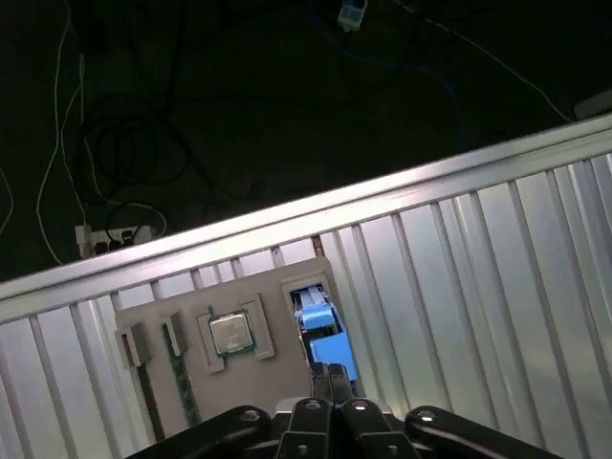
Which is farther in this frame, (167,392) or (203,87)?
(203,87)

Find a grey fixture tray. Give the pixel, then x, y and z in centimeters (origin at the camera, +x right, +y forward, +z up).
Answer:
[278,387], at (-2.6, 35.5, -14.4)

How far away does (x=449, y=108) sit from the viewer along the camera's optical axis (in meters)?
1.22

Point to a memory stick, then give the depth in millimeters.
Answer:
(179, 367), 337 millimeters

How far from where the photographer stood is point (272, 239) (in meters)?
0.36

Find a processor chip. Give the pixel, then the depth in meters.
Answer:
(230,335), 0.342 meters

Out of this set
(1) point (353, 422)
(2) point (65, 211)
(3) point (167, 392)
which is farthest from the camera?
(2) point (65, 211)

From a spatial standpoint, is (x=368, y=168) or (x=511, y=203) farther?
(x=368, y=168)

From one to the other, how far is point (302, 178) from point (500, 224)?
0.88 metres

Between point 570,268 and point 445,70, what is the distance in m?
1.04

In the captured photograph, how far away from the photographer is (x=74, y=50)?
1198mm

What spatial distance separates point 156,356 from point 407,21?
1.27 m

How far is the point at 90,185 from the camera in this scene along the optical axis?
119.8 cm

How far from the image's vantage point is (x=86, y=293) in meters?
0.36

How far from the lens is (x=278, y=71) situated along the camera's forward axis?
1203 mm

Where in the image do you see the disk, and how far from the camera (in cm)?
(333,351), 20.4 cm

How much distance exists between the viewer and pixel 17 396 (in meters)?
0.36

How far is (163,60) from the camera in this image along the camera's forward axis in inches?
47.08

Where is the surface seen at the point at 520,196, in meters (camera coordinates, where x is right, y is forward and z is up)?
(0.212, 0.370, 0.038)

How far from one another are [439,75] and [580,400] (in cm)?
109.9

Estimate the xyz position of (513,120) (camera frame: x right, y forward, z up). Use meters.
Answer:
(0.683, 1.230, 0.376)
